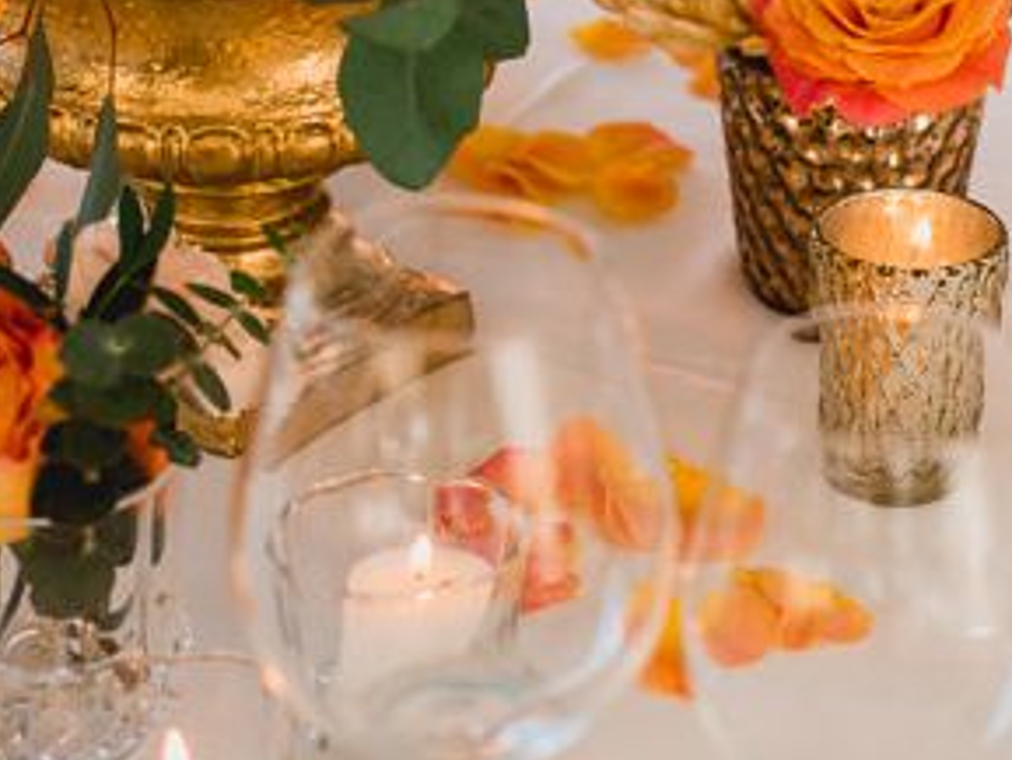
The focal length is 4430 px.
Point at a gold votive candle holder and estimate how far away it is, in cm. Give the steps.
Position in the image: (901, 334)
Endpoints: (884, 502), (919, 187)
Apparent size = √((919 - 884)² + (502 - 187)²) = 317 px
Real size ≈ 8.0 cm
Depth = focal length · real size / apparent size = 4430 · 8.0 / 317 = 111.8 cm
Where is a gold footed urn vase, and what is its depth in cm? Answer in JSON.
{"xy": [204, 124], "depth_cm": 140.3}
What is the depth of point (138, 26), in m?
1.393
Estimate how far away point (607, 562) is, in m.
1.110
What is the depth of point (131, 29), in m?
1.394
